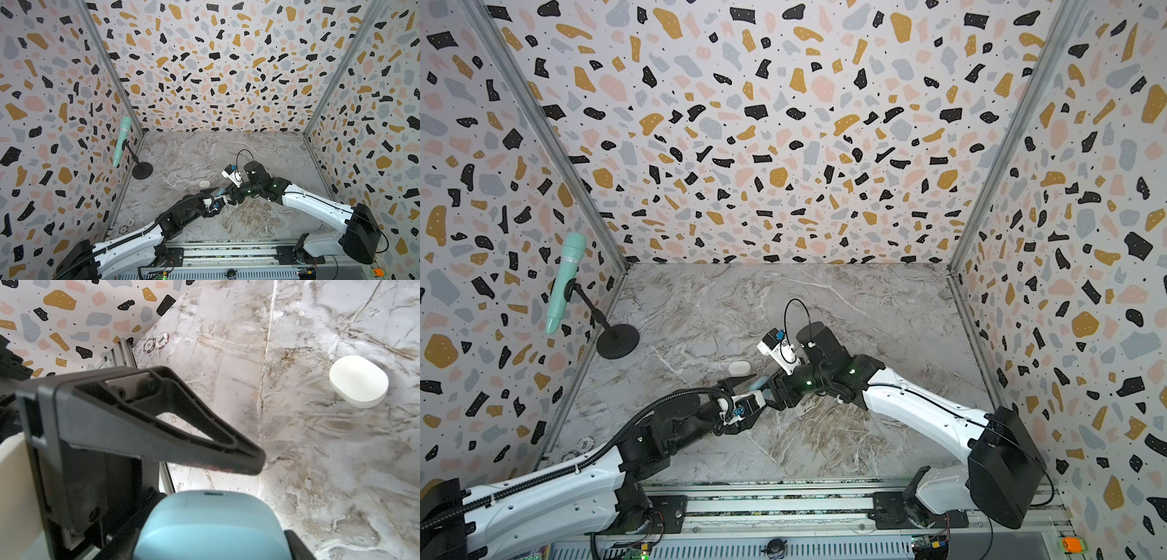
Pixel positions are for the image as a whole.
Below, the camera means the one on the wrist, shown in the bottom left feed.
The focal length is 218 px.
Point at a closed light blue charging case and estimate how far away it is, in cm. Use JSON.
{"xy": [210, 549], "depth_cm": 7.4}
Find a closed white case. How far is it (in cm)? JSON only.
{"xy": [359, 381], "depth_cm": 23.0}
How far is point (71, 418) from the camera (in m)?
0.082
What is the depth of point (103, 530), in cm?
12.7
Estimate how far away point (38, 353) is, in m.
0.552
